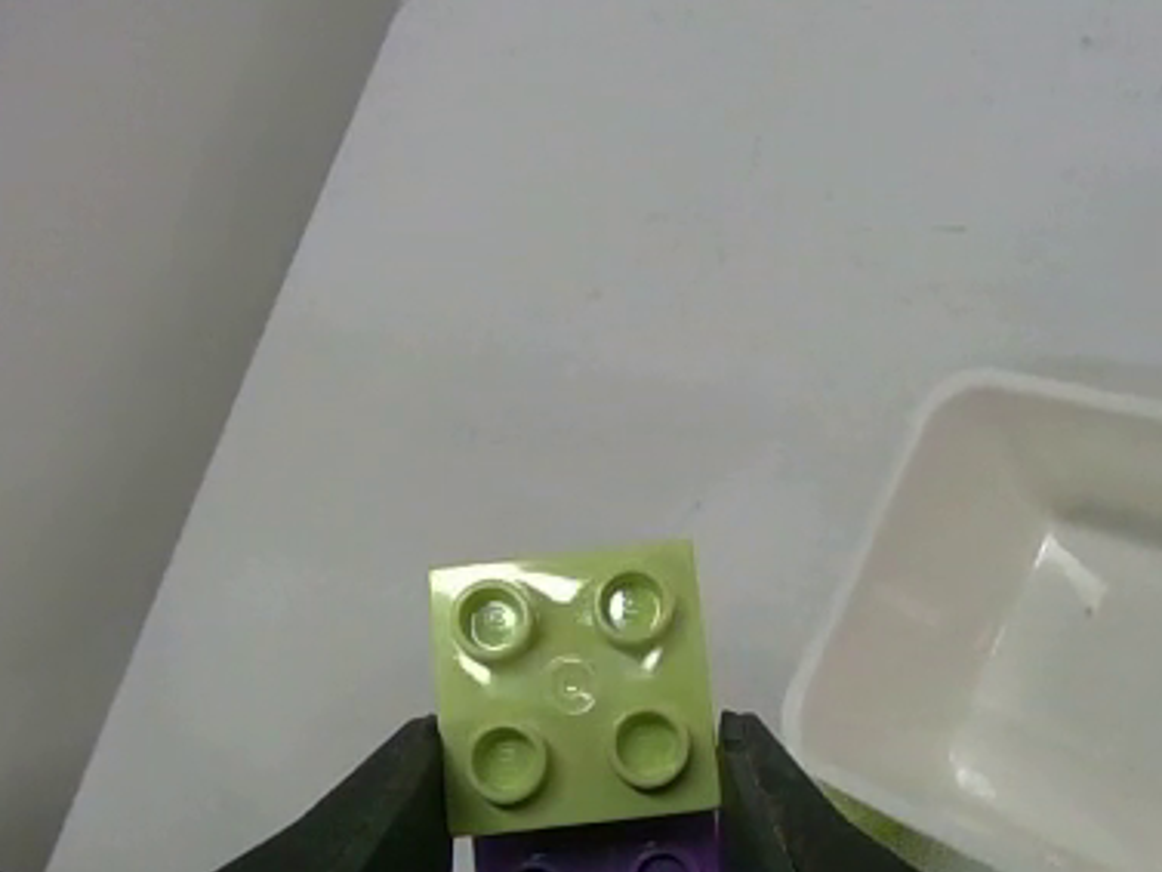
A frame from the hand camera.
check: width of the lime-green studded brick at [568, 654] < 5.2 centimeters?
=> yes
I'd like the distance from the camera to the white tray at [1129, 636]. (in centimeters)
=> 29.0 centimeters
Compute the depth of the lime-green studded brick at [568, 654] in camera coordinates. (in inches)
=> 5.5 inches
